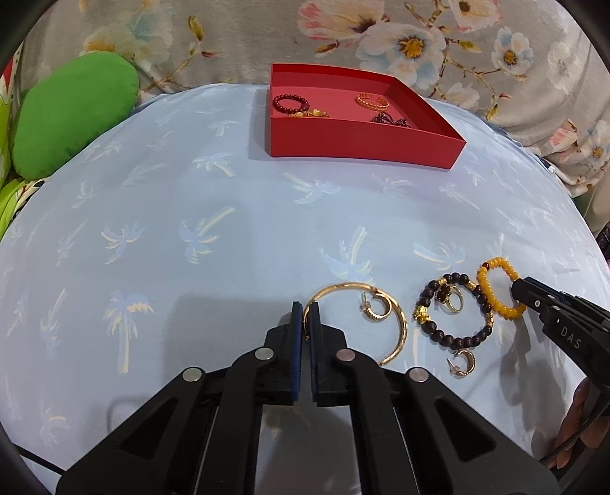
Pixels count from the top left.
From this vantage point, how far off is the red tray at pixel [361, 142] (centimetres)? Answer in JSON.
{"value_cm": 22.4}
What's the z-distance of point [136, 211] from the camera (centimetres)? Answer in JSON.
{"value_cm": 16.5}
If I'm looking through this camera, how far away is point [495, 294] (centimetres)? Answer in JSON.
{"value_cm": 14.4}
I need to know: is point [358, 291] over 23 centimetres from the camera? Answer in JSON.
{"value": false}
